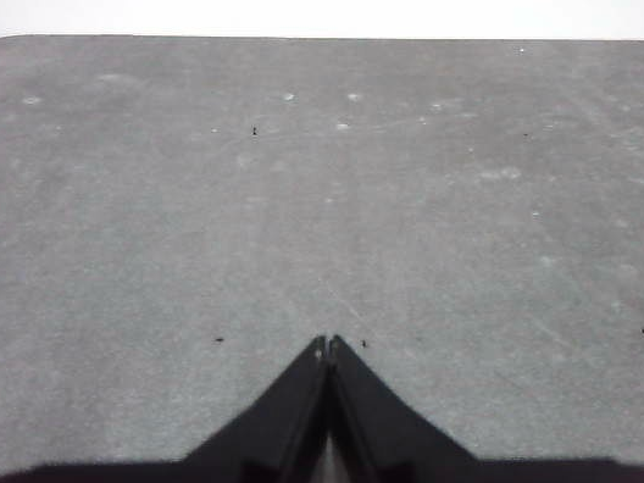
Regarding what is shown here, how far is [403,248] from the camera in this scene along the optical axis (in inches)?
13.39

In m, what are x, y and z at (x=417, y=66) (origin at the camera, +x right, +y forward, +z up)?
(0.106, 0.614, 0.194)

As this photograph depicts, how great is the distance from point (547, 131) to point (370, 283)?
0.884 feet

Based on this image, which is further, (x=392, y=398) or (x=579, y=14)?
(x=579, y=14)

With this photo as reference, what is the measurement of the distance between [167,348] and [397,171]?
227 mm

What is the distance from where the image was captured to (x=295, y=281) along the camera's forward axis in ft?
1.027

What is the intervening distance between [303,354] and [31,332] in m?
0.211

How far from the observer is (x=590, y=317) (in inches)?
11.57

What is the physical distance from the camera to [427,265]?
32.7 cm

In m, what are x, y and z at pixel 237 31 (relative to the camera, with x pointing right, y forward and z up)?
(-0.105, 0.689, 0.261)

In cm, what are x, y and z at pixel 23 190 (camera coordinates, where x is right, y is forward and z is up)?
(-20.6, 38.7, 3.5)

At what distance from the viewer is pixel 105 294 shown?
30.1 cm

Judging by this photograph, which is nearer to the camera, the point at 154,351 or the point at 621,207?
the point at 154,351

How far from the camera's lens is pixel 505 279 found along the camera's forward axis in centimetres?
31.8

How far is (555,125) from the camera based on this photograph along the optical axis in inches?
19.45

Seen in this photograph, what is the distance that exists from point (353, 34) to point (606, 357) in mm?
539

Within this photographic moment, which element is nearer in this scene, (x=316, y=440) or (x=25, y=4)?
(x=316, y=440)

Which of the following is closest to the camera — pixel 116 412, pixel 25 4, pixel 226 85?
pixel 116 412

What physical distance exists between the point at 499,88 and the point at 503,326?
354 mm

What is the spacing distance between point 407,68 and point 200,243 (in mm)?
371

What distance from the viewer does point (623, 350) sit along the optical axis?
0.275 m

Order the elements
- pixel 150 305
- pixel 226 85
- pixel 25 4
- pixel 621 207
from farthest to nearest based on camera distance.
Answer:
pixel 25 4
pixel 226 85
pixel 621 207
pixel 150 305

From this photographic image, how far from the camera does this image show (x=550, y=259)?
335 millimetres
